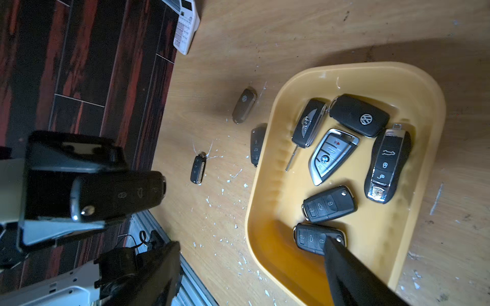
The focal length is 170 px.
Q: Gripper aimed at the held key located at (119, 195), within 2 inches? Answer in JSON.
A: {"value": false}
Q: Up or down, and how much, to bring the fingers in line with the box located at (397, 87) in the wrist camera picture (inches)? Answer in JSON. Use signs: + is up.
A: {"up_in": 2.5}
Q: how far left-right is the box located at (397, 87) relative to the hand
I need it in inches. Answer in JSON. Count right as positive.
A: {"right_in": 6.0}
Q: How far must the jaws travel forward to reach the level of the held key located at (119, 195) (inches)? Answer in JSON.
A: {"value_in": 1.4}
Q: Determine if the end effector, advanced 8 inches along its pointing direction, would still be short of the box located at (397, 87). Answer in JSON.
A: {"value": false}
